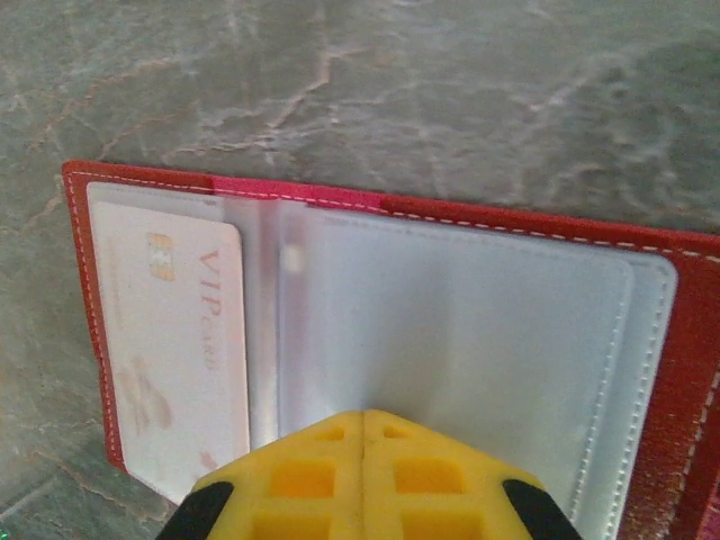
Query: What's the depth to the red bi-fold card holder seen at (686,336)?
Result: 6.5 cm
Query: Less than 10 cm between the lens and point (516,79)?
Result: yep
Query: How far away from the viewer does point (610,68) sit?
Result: 6.3 cm
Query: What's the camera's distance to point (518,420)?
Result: 8.1 cm
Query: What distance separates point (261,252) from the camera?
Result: 10.2 cm
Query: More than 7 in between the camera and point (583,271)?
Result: nope
